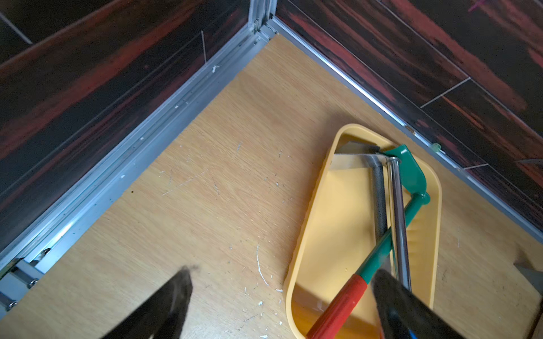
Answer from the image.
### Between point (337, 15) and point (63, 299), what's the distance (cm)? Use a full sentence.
The distance separating point (337, 15) and point (63, 299) is roughly 67 cm.

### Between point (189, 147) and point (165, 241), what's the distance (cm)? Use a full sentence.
The distance separating point (189, 147) and point (165, 241) is roughly 16 cm.

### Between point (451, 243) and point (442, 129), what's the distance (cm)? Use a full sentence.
The distance separating point (451, 243) and point (442, 129) is roughly 26 cm.

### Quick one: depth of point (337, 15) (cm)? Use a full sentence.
The camera sees point (337, 15) at a depth of 42 cm.

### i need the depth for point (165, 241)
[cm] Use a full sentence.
Point (165, 241) sits 31 cm from the camera.

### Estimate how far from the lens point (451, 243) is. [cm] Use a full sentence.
Seen from the camera, point (451, 243) lies at a depth of 45 cm.

